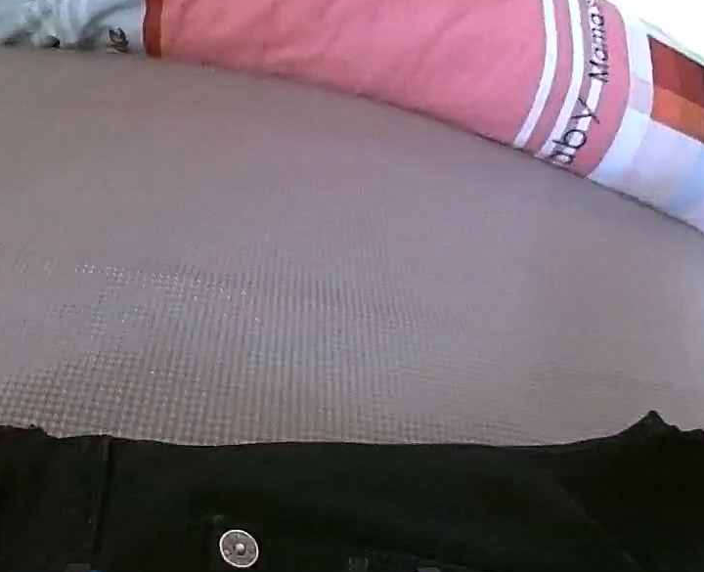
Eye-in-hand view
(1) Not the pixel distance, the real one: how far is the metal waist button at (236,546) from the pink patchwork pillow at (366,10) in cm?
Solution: 39.2 cm
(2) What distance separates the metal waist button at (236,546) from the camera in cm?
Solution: 12.5 cm
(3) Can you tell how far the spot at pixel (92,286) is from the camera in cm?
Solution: 21.9 cm
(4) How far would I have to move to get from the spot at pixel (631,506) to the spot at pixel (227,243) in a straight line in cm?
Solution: 19.9 cm
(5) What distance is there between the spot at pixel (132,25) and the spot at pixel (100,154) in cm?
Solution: 17.2 cm
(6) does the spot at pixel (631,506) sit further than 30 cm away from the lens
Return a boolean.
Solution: false
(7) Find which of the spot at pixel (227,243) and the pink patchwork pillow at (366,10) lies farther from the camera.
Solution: the pink patchwork pillow at (366,10)
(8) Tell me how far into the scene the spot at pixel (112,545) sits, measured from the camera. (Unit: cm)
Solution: 11.3 cm
